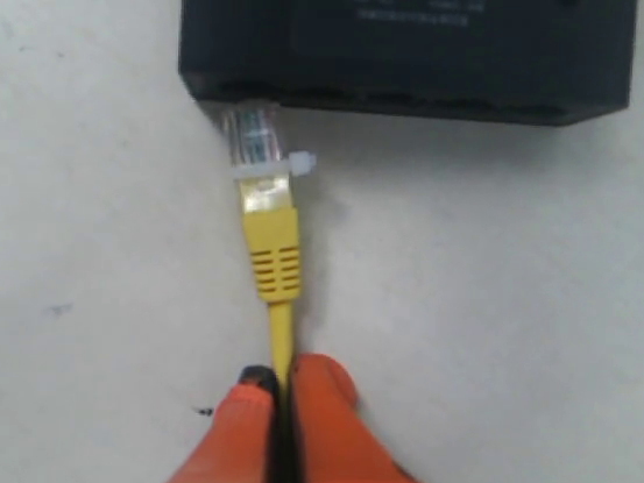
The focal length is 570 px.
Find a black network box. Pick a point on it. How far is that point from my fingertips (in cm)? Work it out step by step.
Where the fingertips would meet: pixel (285, 416), depth ≈ 12.0 cm
Black network box: pixel (506, 61), depth ≈ 10.4 cm
Forward = object depth - fingertip depth = 10.4 - 12.0 = -1.6 cm
Right of the fingertips ≈ 3.9 cm
Down from the fingertips ≈ -6.9 cm
Distance = sqrt(forward^2 + right^2 + down^2) = sqrt((-1.6)^2 + 3.9^2 + (-6.9)^2) = 8.1 cm
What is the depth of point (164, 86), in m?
0.12
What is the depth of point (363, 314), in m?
0.13
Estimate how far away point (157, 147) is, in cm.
12.5
